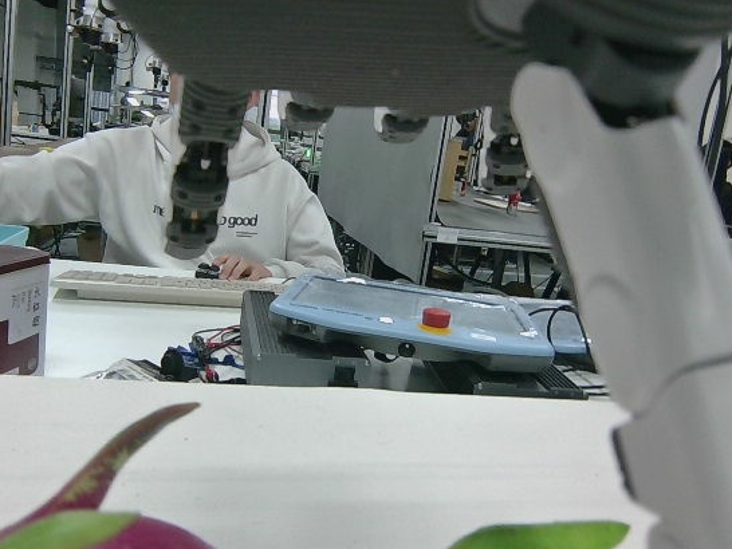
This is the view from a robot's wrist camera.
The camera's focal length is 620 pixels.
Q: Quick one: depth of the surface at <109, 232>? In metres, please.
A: 1.180 metres.
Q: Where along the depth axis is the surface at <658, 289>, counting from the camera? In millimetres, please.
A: 77 millimetres.
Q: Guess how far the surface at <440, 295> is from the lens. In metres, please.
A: 0.796 metres.
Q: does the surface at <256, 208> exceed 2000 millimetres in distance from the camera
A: No.
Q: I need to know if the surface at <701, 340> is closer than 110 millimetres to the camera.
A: Yes.
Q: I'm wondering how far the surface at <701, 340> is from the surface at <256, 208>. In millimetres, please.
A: 1235 millimetres.
